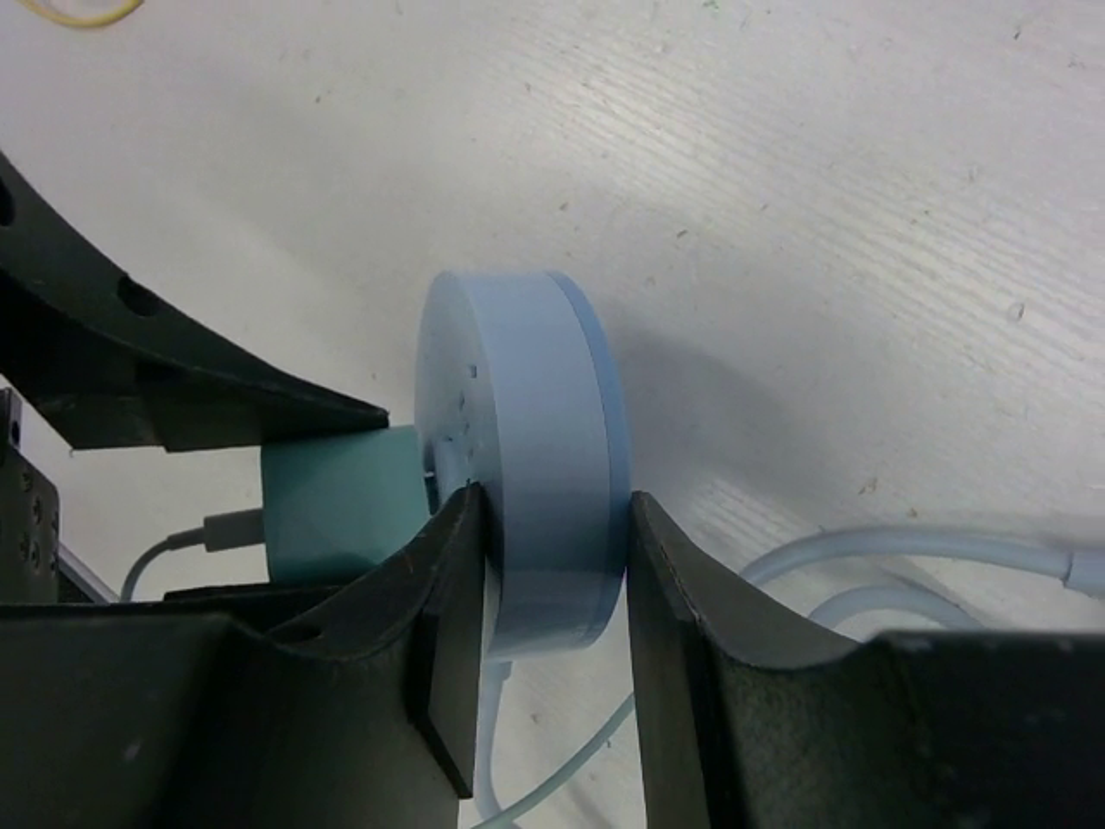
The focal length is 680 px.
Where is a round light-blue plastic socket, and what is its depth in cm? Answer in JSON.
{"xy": [520, 410], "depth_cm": 13.3}
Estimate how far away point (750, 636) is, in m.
0.072
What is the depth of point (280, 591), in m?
0.147
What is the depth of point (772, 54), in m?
0.206
